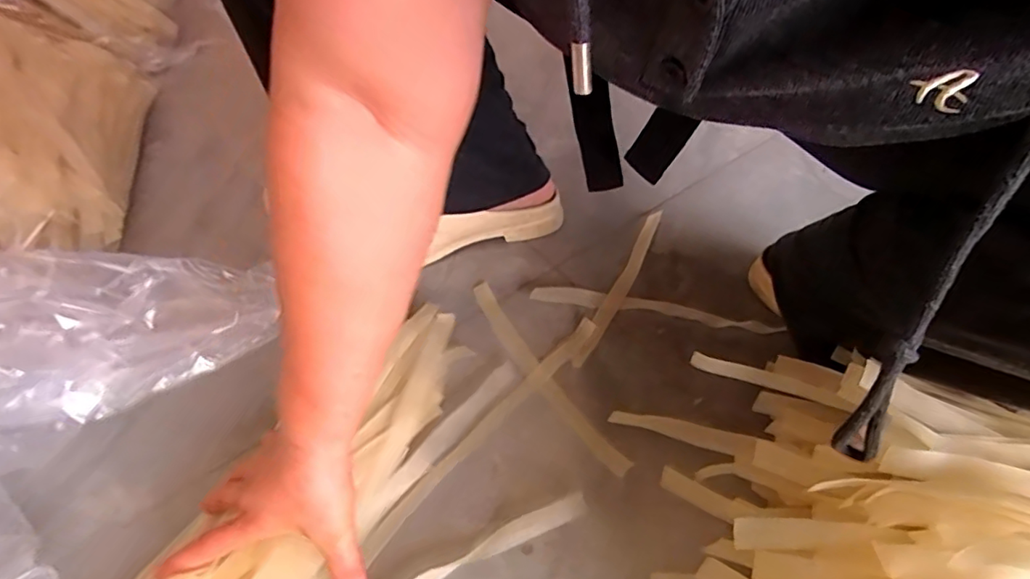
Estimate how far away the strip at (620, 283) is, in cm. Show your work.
Opposite edges: (661, 211), (574, 366)
True size ~ 19.1 cm
Size in the image = sqrt((661 - 574)**2 + (366 - 211)**2) = 178 px
Focal length ~ 550 px
Distance from the camera = focal length * true size / size in the image = 550 * 19.1 / 178 = 59.0 cm
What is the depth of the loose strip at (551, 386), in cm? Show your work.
Opposite edges: (473, 289), (622, 476)
True size ~ 22.8 cm
Size in the image = sqrt((622 - 473)**2 + (476 - 289)**2) = 239 px
Distance from the camera = focal length * true size / size in the image = 550 * 22.8 / 239 = 52.5 cm
